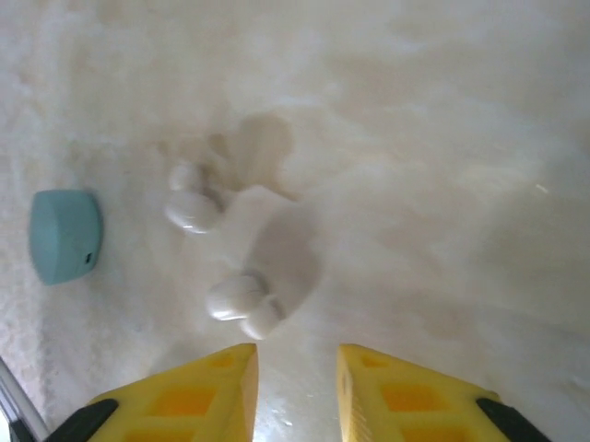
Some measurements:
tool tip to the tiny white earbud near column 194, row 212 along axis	5.2 centimeters
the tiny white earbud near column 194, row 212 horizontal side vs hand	left
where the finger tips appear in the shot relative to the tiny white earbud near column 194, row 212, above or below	below
